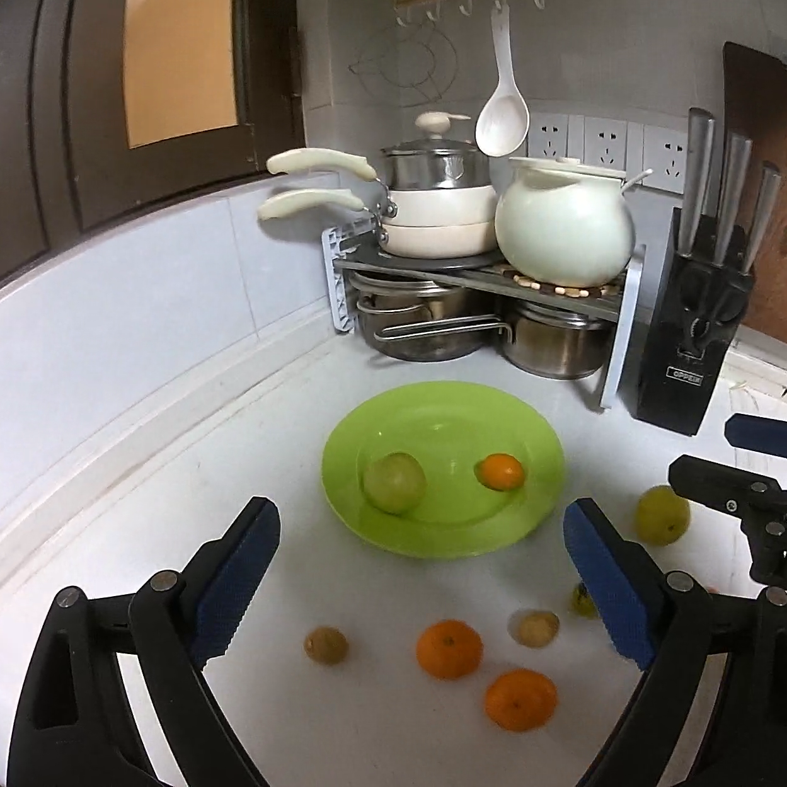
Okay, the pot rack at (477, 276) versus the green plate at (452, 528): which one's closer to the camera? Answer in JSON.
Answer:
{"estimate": "green plate"}
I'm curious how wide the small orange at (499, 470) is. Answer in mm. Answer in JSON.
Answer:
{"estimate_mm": 43}
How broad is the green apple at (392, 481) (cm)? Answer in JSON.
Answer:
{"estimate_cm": 4.9}
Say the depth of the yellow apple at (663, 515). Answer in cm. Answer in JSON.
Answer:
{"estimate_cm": 24.7}
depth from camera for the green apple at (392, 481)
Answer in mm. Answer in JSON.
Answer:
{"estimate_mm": 290}
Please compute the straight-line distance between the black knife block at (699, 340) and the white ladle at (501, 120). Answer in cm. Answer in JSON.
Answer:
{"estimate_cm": 33.8}
